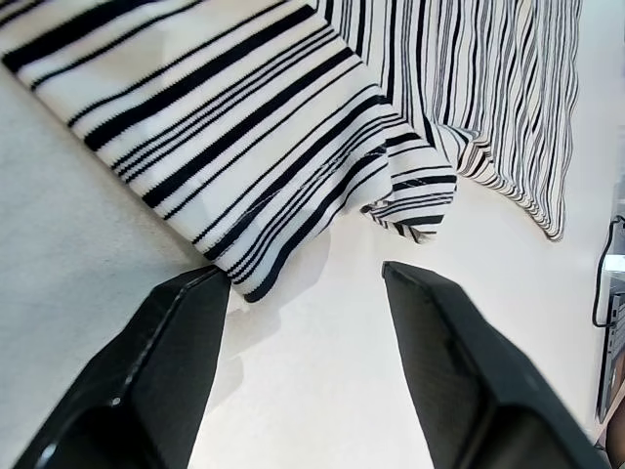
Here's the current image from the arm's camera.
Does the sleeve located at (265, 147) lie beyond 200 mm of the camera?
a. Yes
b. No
b. No
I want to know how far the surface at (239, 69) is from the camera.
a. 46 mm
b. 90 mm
b. 90 mm
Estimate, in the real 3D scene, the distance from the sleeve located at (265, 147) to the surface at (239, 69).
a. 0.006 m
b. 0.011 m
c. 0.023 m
c. 0.023 m
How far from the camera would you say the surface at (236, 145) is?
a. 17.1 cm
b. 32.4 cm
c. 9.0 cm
c. 9.0 cm
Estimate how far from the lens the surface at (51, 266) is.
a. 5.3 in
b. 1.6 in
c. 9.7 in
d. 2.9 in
d. 2.9 in
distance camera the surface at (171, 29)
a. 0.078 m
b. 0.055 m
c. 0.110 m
a. 0.078 m
